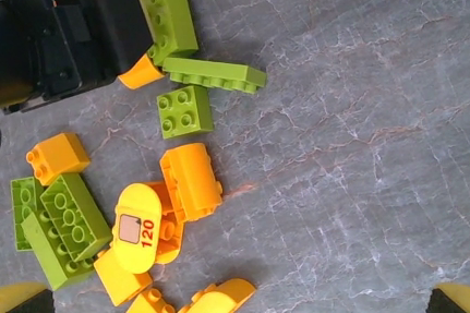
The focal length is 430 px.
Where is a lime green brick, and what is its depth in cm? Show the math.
Pixel: (62, 271)
Endpoints: (40, 212), (75, 282)
Size in pixels = √((75 − 40)² + (282 − 212)²) = 78 px
Physical size ≈ 6.3 cm
Depth = focal length × physical size ÷ size in pixels = 430 × 6.3 ÷ 78 = 34.7 cm
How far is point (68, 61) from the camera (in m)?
0.222
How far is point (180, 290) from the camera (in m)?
0.316
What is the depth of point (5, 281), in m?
0.404
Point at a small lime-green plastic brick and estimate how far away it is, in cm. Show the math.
Pixel: (229, 76)
Endpoints: (162, 66), (265, 82)
Size in pixels = √((265 − 162)² + (82 − 66)²) = 104 px
Physical size ≈ 7.0 cm
Depth = focal length × physical size ÷ size in pixels = 430 × 7.0 ÷ 104 = 28.9 cm
